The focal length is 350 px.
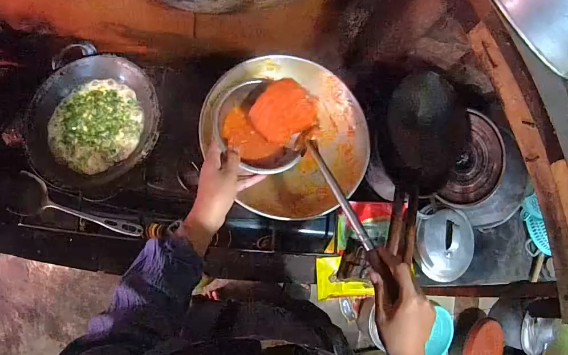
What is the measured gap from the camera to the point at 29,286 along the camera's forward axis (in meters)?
1.19

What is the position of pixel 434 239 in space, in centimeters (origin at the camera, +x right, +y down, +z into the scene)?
(40.4, 15.9, 86.4)

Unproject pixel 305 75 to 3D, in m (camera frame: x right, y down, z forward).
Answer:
(0.049, -0.220, 0.744)

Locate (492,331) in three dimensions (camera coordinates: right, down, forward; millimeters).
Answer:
(1042, 728, 1375)

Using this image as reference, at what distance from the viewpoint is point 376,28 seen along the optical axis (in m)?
0.71

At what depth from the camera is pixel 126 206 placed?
689 mm

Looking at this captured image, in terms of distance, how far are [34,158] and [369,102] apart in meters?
0.76

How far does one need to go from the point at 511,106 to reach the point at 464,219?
0.60m

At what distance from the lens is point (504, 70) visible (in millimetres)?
339

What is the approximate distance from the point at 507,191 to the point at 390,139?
0.39m

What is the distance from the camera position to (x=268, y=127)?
1.851ft

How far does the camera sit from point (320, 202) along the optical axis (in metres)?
0.72

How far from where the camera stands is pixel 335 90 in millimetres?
755

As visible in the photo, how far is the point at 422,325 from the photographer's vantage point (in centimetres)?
39.9

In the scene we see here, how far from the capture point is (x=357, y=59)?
0.75 meters
